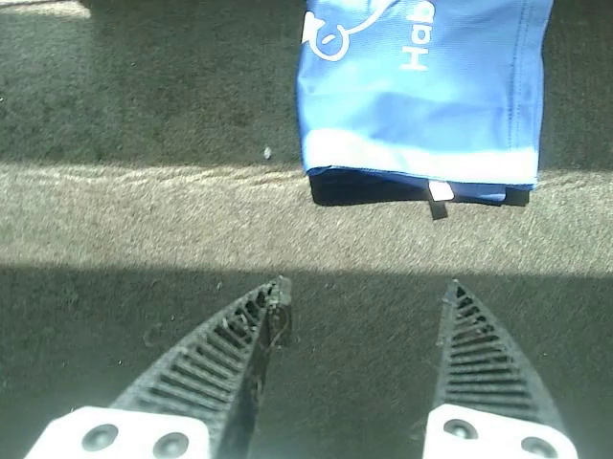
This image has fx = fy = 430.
[request] What is the distance between the camera and the spot at (388, 195), in mm? No need to be exact. Say it as you would aloud.
[reply] three hundred thirty-one millimetres
[request] How far are the spot at (462, 222) and the spot at (446, 23) from each other, in mm? No need to be exact. Say it as you would aloud.
[reply] one hundred fifty-one millimetres
[request] How far apart, point to point, are the spot at (181, 49) and the folded blue printed shirt located at (421, 95), in mm? No need to be exact. Say it as you would aloud.
[reply] one hundred eighty millimetres
[request] Checking: how far is the folded blue printed shirt located at (421, 95) from my camera right now, in mm? No need to be exact. Say it as you would aloud.
[reply] three hundred nineteen millimetres
[request] The spot at (462, 222) — depth, in mm? No need to be exact. Say it as you would aloud.
[reply] three hundred thirty-six millimetres
